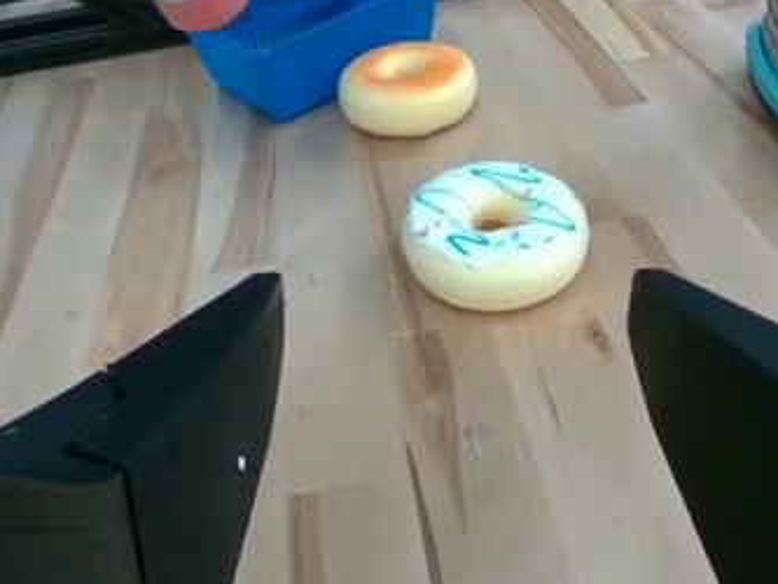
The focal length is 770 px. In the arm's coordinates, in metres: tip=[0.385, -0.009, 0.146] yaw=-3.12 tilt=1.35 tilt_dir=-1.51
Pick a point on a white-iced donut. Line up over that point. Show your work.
White-iced donut: pixel (496, 220)
Where the gripper would land: below the image
Offset right in the image ~ 0.009 m
Offset up in the image ~ 0.196 m
Image right, in the arm's axes = (cos(yaw), sin(yaw)) = (cos(-3.12), sin(-3.12)) = (-1.000, -0.022)
Image up, in the arm's axes = (-sin(yaw), cos(yaw)) = (0.022, -1.000)
Move = offset right * image right + offset up * image up = 0.009 * (-1.000, -0.022) + 0.196 * (0.022, -1.000) = (-0.005, -0.196) m
Goal = tip + move = (0.385, -0.009) + (-0.005, -0.196) = (0.380, -0.205) m
Distance to move = sqrt((-0.005)**2 + (-0.196)**2) = 0.196 m
Lined up to begin with (within 0.02 m)? 0.196 >= 0.02, so no
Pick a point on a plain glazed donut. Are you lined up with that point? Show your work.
Plain glazed donut: pixel (410, 85)
Where the gripper would land: below the image
Offset right in the image ~ -0.026 m
Offset up in the image ~ 0.313 m
Image right, in the arm's axes = (cos(yaw), sin(yaw)) = (cos(-3.12), sin(-3.12)) = (-1.000, -0.022)
Image up, in the arm's axes = (-sin(yaw), cos(yaw)) = (0.022, -1.000)
Move = offset right * image right + offset up * image up = -0.026 * (-1.000, -0.022) + 0.313 * (0.022, -1.000) = (0.033, -0.312) m
Goal = tip + move = (0.385, -0.009) + (0.033, -0.312) = (0.418, -0.321) m
Distance to move = sqrt(0.033**2 + (-0.312)**2) = 0.314 m
Lined up (within 0.02 m)? 0.314 >= 0.02, so no
